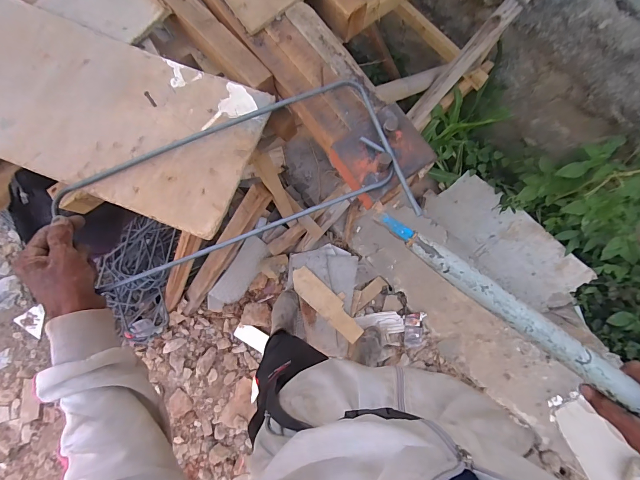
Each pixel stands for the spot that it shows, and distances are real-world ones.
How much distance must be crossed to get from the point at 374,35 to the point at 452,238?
1214 mm

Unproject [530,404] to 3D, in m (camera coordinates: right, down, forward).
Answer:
(0.791, 0.617, 1.266)

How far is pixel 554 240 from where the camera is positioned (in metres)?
1.59

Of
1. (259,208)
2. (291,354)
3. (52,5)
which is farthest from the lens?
(259,208)

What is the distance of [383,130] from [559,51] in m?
1.25

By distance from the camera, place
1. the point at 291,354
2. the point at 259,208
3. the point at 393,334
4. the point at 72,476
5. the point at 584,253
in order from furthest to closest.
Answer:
the point at 584,253 → the point at 393,334 → the point at 259,208 → the point at 291,354 → the point at 72,476

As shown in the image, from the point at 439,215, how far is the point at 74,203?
1671 mm

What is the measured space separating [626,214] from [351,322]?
114.1 centimetres

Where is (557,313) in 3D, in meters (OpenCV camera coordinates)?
(1.118, 0.344, 1.589)

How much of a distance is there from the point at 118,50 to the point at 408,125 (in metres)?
0.40

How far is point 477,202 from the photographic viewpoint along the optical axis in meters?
1.66

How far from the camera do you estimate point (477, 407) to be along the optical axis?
1.385ft

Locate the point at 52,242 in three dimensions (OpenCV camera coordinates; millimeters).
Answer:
(-312, 3, 394)

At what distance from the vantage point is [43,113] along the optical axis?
44.9 centimetres

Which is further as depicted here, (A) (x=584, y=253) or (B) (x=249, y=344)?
(A) (x=584, y=253)

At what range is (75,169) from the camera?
429mm

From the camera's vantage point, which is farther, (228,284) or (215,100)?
(228,284)

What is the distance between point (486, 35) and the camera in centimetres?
96.9

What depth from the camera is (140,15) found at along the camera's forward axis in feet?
1.55

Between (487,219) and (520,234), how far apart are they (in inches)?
6.63

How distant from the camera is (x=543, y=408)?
1.26m

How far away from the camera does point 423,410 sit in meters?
0.40

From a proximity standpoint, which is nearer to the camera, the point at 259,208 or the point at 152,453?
the point at 152,453
